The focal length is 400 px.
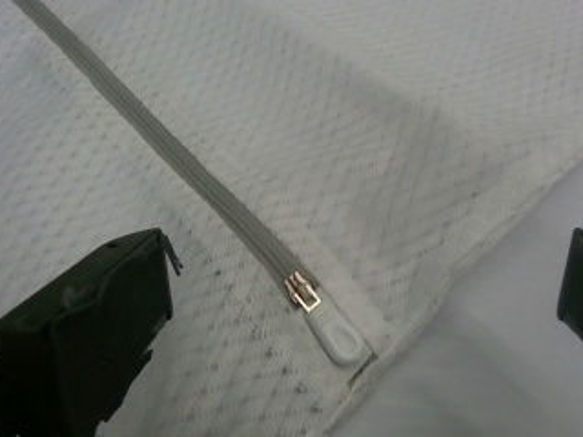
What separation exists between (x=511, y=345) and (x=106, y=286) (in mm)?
123

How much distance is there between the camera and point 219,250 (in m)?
0.141

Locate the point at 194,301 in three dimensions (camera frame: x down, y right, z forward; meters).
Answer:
(0.028, -0.032, 0.135)

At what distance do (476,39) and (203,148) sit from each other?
14.4cm

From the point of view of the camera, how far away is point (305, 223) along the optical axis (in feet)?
0.479

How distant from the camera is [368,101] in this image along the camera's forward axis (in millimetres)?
172

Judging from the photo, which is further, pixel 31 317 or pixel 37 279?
pixel 37 279

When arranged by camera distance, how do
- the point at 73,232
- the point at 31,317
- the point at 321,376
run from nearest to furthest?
the point at 31,317
the point at 321,376
the point at 73,232

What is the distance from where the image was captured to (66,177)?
17.2 cm

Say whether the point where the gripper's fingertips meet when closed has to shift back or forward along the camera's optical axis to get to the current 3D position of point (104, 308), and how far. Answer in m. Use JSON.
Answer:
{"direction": "back", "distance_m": 0.041}

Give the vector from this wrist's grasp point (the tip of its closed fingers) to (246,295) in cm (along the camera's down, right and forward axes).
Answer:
(2.0, -3.4, 2.4)

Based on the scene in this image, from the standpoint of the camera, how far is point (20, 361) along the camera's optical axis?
0.059 metres

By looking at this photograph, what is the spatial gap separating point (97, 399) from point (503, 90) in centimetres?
18.7

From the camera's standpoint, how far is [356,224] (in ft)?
0.488

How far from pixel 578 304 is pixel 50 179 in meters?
0.188

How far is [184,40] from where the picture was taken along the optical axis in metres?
0.202

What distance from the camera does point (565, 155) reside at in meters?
0.150

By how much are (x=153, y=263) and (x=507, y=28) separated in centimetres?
20.3

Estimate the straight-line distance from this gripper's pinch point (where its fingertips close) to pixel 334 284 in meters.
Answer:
0.030

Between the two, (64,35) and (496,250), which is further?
(64,35)

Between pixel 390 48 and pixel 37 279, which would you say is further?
pixel 390 48

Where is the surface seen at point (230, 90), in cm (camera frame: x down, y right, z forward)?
(-6.0, -2.8, 18.8)

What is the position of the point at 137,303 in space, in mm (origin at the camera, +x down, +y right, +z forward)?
(16, -29, 79)

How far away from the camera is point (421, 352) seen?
0.422ft

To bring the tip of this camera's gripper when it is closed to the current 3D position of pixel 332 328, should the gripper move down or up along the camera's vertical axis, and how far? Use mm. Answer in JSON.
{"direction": "down", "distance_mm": 30}

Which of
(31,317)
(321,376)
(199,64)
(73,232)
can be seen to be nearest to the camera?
(31,317)

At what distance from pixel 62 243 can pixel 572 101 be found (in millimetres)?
220
